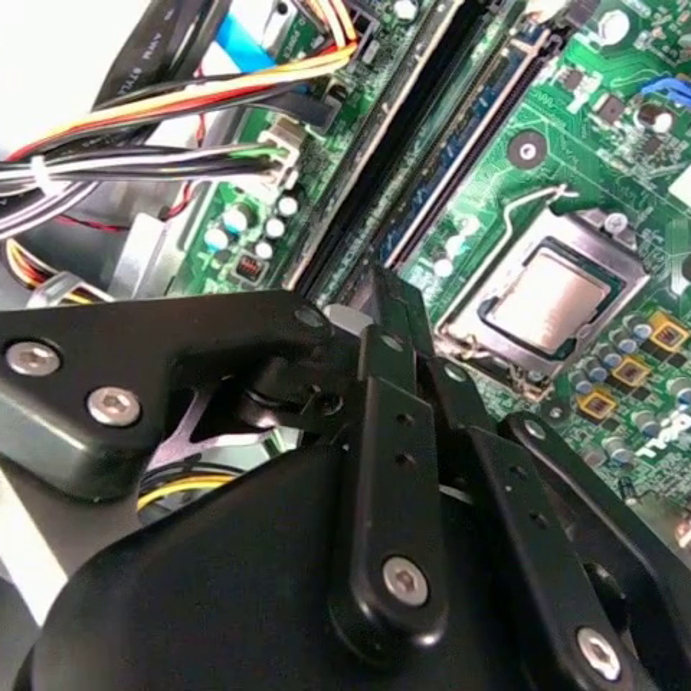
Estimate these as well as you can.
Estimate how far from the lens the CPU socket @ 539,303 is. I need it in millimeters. It's 199 millimeters away.
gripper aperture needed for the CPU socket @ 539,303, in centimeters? I'd estimate 6.5 centimeters.
